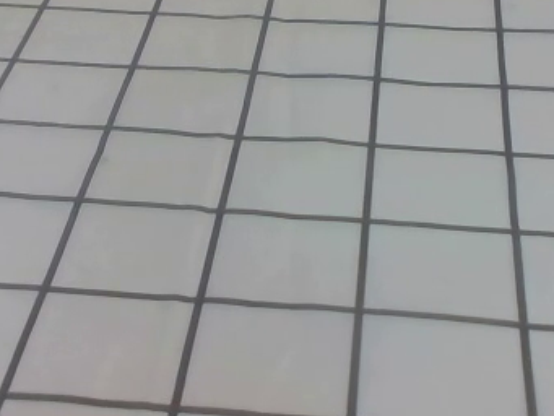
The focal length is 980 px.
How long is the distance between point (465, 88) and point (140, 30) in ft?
0.438

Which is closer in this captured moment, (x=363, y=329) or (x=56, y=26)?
(x=363, y=329)

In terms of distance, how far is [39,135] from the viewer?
0.351 metres

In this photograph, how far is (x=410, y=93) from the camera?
1.195ft

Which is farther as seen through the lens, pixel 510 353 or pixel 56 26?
pixel 56 26

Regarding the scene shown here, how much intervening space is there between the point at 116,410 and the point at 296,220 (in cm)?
8.8

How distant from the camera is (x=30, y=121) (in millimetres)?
358

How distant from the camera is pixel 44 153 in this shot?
34.4 cm

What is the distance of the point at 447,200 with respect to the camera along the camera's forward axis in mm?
321

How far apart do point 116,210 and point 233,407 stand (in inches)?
3.50

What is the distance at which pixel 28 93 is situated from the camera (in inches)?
14.58

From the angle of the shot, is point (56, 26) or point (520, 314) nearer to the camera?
point (520, 314)

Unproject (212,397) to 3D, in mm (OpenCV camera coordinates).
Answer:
(-18, 51, 265)

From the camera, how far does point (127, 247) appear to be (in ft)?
1.012

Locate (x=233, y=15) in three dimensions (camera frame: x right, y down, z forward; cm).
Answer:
(-1.8, -8.0, 40.8)

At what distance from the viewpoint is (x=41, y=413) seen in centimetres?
26.3

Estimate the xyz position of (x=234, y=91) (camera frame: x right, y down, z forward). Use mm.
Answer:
(-16, -44, 368)

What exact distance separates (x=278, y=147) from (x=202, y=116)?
33 mm

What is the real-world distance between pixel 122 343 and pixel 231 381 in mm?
34

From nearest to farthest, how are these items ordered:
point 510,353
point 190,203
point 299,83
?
1. point 510,353
2. point 190,203
3. point 299,83

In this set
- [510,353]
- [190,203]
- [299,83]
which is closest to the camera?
[510,353]

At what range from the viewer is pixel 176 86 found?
37.1 centimetres

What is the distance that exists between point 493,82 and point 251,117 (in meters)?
0.093
